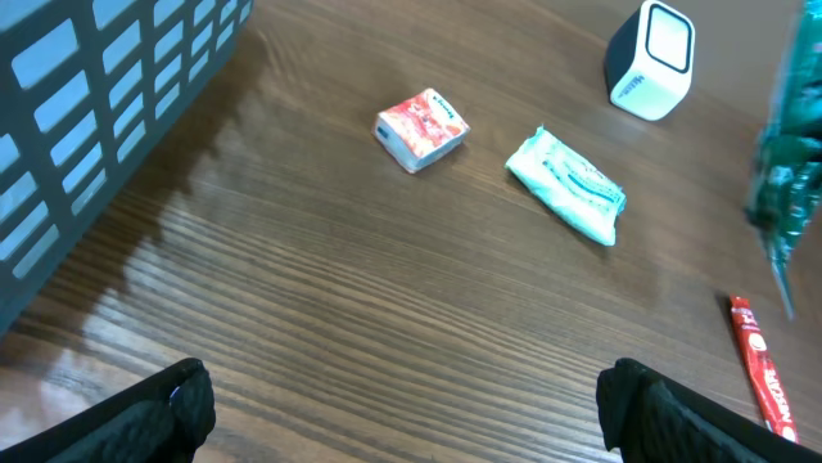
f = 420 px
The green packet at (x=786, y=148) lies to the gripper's right.
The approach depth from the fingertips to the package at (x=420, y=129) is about 28.3 centimeters.
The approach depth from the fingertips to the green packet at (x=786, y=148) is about 23.9 centimeters.
